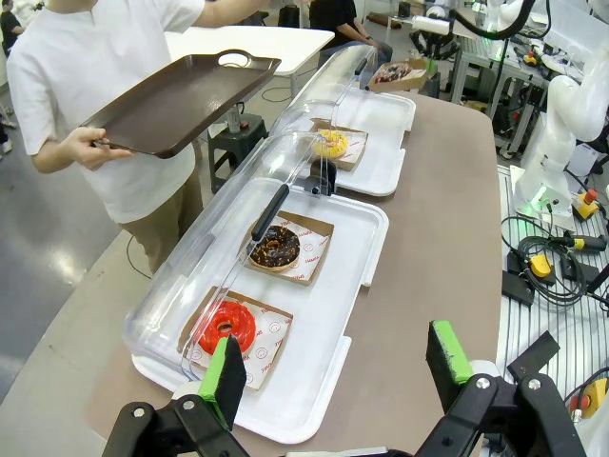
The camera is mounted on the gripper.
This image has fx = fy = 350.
### From the viewpoint of this shot, is the point at <69, 348> under 600 millimeters away? Reply YES or NO.
NO

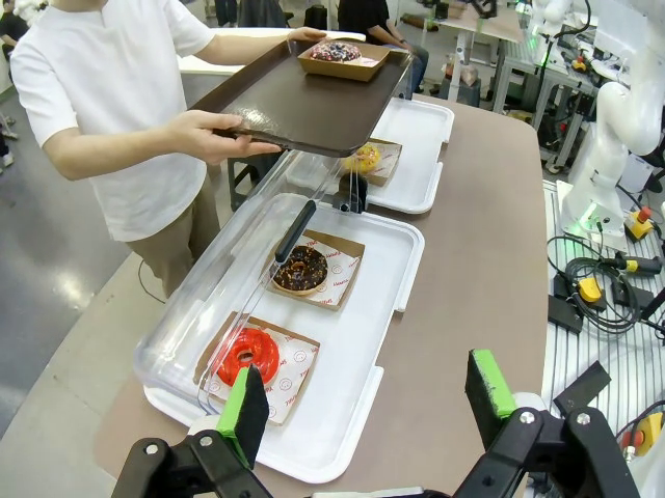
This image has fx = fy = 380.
### From the viewpoint of this shot, is the point at <582, 88> under 1100 millimeters away? Reply YES or NO.
NO

